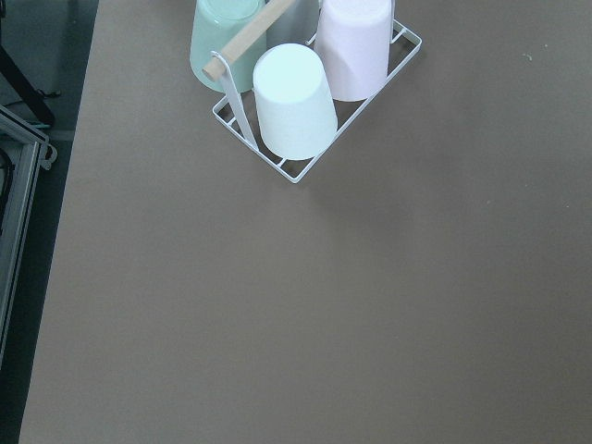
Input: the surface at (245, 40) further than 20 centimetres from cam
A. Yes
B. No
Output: A. Yes
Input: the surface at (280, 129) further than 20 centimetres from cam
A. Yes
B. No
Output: A. Yes
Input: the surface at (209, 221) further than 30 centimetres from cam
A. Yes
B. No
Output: A. Yes
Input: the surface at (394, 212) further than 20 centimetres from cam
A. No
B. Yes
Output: B. Yes
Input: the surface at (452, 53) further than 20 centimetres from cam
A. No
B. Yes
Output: B. Yes
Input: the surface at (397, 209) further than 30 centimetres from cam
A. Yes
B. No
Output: A. Yes
